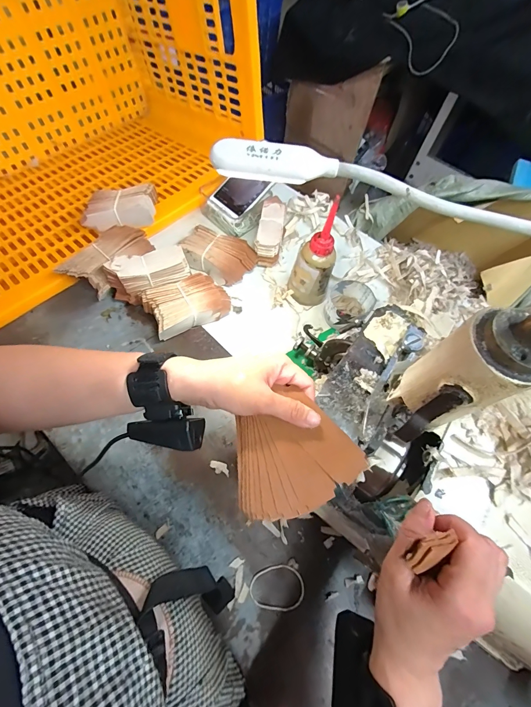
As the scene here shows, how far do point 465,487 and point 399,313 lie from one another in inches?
7.65

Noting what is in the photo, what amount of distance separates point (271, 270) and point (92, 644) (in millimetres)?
502

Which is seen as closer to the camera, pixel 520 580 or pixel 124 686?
pixel 124 686

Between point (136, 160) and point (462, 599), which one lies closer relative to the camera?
point (462, 599)

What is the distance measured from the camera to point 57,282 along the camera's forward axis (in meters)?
0.494

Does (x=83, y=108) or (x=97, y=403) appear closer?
(x=97, y=403)

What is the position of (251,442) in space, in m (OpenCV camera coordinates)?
(-0.012, 0.078, 0.281)

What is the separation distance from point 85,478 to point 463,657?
0.481 meters

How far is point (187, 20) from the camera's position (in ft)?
1.788

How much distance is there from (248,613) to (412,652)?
0.202m

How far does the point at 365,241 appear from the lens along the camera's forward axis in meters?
0.604

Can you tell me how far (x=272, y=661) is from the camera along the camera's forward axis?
34.8 cm

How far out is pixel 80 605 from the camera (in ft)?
0.568

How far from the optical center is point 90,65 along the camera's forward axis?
664mm

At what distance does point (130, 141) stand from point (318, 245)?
1.799ft

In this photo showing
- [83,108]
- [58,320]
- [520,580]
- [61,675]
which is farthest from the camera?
[83,108]

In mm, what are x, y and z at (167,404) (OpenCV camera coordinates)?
(-91, 48, 301)

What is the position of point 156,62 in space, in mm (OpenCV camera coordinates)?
(-228, -609, 675)

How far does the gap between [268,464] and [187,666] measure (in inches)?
6.36

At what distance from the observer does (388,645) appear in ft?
0.764

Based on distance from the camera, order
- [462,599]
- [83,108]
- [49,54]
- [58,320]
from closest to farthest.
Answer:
1. [462,599]
2. [58,320]
3. [49,54]
4. [83,108]

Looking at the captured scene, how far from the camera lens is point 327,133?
1.462 meters

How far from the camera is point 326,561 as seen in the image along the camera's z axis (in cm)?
38.9
